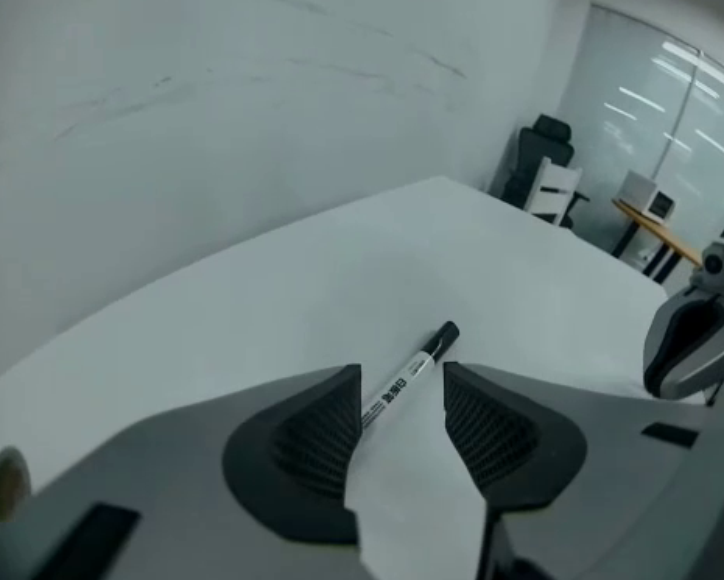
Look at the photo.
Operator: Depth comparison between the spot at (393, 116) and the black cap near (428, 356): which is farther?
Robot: spot at (393, 116)
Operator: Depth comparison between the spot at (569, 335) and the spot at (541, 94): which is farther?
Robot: spot at (541, 94)
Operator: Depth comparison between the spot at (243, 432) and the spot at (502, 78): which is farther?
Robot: spot at (502, 78)
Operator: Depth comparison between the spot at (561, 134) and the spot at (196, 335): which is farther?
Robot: spot at (561, 134)
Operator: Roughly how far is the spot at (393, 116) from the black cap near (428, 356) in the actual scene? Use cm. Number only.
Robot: 63.6
